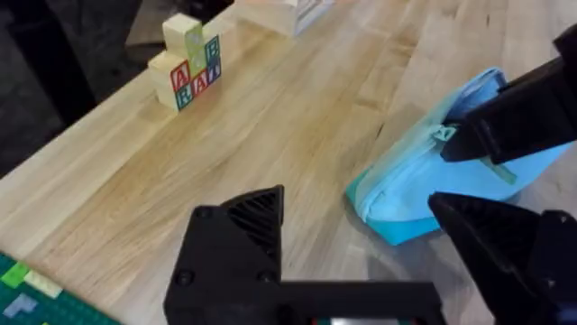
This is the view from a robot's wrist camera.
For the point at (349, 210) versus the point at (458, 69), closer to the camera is the point at (349, 210).
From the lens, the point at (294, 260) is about 298 mm away.
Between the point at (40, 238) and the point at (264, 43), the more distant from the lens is the point at (264, 43).
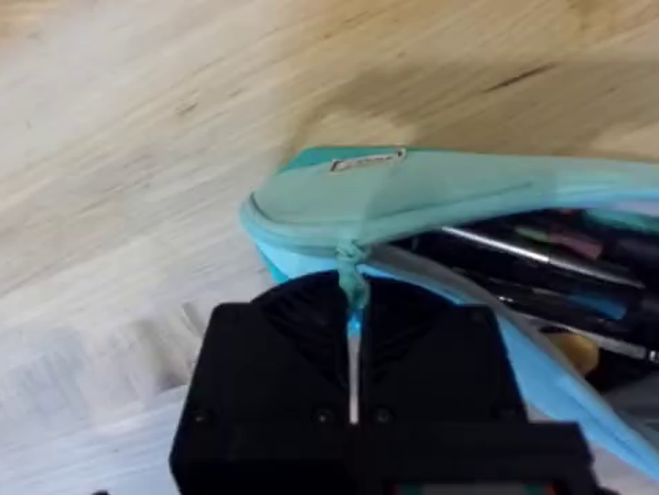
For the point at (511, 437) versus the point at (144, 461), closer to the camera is the point at (511, 437).
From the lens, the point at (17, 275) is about 319 mm away.
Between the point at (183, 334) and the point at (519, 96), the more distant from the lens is the point at (183, 334).
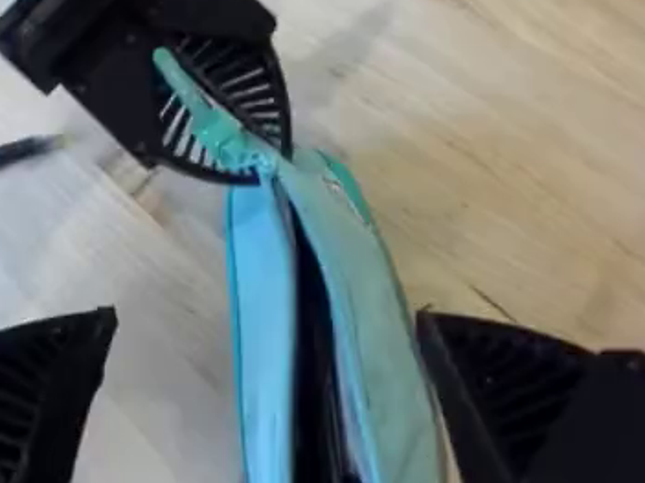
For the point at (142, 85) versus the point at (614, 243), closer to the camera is the point at (142, 85).
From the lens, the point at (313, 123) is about 419 mm away.
